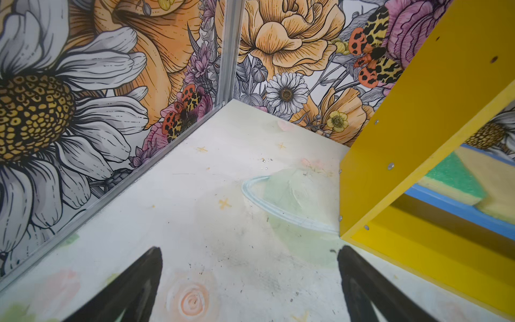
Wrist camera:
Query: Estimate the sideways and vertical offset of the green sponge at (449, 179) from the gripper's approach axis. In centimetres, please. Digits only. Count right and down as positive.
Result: [22.8, 2.8]
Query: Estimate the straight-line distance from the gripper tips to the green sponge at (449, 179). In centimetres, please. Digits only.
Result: 25.4
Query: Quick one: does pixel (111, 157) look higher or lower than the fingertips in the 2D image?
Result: higher
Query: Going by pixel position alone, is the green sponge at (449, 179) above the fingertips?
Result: yes
